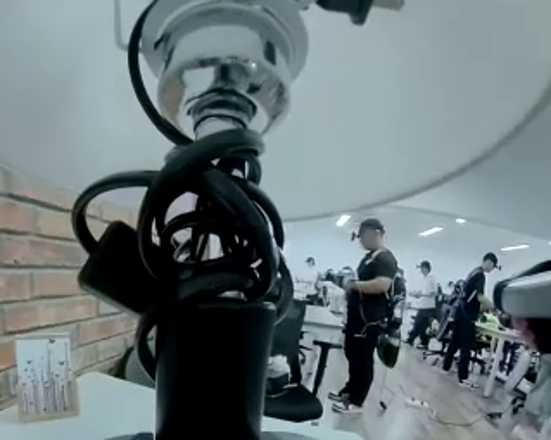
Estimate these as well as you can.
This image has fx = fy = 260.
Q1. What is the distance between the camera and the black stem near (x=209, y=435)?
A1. Roughly 56 mm

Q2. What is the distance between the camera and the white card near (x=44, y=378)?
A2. Roughly 243 mm

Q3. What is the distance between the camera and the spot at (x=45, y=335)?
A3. Roughly 275 mm

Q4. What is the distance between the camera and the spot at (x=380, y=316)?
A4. Roughly 2022 mm

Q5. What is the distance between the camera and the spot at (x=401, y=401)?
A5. Roughly 2119 mm

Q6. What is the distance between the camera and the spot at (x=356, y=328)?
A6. Roughly 2044 mm

